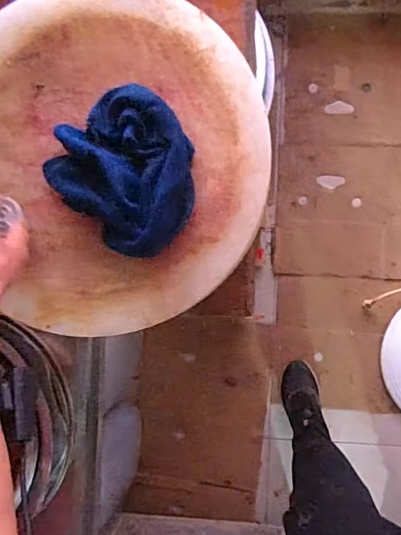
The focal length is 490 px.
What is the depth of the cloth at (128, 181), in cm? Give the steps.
Edge pixels: (56, 125), (163, 249)
True size: about 18.7 cm
Size in the image = sqrt((163 - 56)^2 + (249 - 125)^2) = 164 px
Distance = focal length * true size / size in the image = 490 * 18.7 / 164 = 55.9 cm
